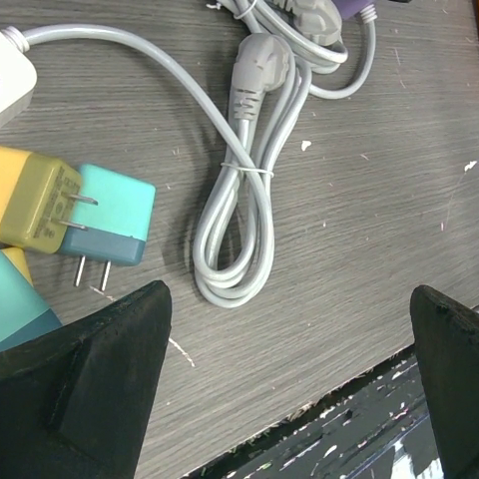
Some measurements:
A grasp on the grey plug @ (259, 72) requires a jaw opening of about 3.2 cm.
In the depth comparison of the teal USB adapter @ (107, 239) and the grey plug @ (259, 72), the closer one is the teal USB adapter.
The length of the grey plug @ (259, 72) is about 5.3 cm.
A straight line from the teal USB adapter @ (107, 239) to the grey plug @ (259, 72) would be 13.0 cm long.
